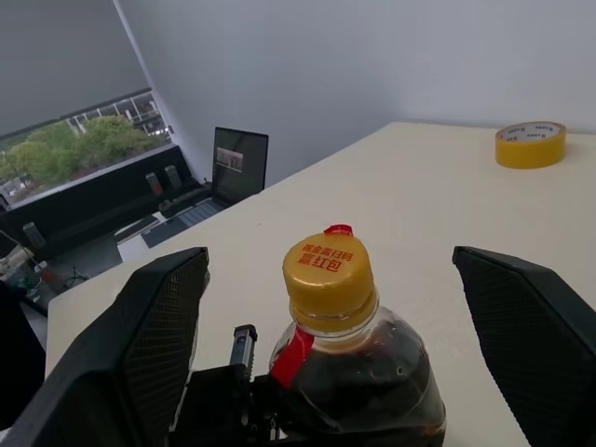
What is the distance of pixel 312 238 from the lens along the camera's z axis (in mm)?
118

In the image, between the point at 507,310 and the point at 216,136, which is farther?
the point at 216,136

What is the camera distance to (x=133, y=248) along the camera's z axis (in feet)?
3.02

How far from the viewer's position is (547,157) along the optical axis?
1.629 ft

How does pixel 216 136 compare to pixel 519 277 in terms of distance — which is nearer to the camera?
pixel 519 277

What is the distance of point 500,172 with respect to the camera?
20.57 inches

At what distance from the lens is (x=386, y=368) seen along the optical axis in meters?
0.12

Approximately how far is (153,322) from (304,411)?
0.08 m

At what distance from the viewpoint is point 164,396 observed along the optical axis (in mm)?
71

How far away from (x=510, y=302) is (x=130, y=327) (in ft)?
0.25

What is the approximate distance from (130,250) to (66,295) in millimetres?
259

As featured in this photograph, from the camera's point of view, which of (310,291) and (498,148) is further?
(498,148)

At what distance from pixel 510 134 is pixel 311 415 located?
560 millimetres

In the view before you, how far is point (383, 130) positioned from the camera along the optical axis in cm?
82.2

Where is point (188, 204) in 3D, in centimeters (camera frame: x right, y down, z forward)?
(-28.6, -5.0, 100.8)

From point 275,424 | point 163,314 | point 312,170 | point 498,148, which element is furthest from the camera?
point 312,170

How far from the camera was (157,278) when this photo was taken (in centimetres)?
7.3

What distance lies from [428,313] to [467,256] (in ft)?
0.88

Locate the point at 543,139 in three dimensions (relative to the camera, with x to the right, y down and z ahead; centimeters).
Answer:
(33.7, -11.2, 48.8)

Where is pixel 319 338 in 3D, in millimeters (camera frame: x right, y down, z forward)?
(8, 36, 115)

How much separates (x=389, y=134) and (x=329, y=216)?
1.092ft

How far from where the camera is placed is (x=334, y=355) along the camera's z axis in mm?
117

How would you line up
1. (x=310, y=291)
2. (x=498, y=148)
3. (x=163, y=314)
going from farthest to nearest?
(x=498, y=148), (x=310, y=291), (x=163, y=314)
